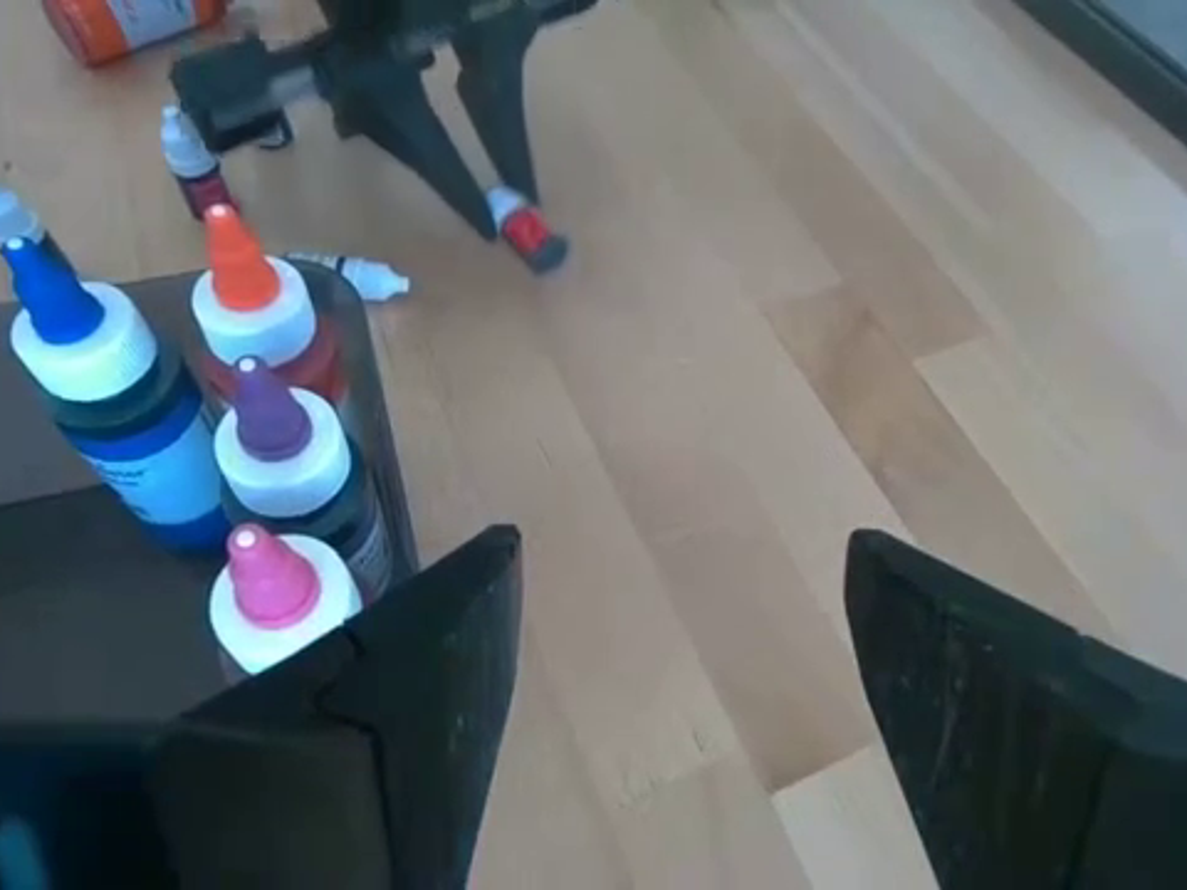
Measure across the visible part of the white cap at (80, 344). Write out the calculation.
Actual size ≈ 2.8 cm
Edges: (36, 377), (134, 306)
Size in the image = √((134 - 36)² + (377 - 306)²) = 121 px
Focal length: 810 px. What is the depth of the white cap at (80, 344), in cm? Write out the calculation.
Depth = focal length × actual size / size in the image = 810 × 2.8 / 121 = 18.7 cm
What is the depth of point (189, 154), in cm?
31.9
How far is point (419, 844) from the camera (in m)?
0.067
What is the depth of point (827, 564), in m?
0.283
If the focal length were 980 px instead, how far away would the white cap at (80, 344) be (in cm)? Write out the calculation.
Depth = focal length × actual size / size in the image = 980 × 2.8 / 121 = 22.7 cm
